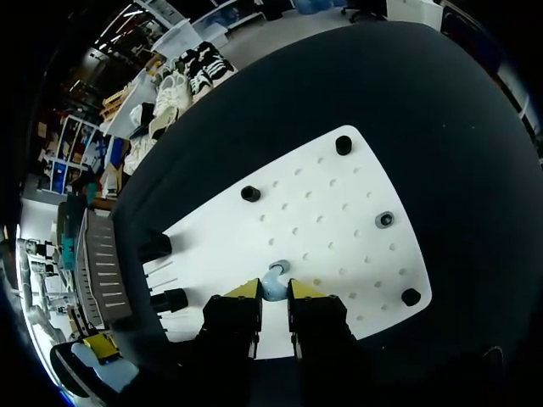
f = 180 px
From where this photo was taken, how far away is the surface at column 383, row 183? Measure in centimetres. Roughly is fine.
The depth is 11cm.

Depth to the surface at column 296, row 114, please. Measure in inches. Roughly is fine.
Approximately 6in.

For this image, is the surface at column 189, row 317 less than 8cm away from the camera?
No

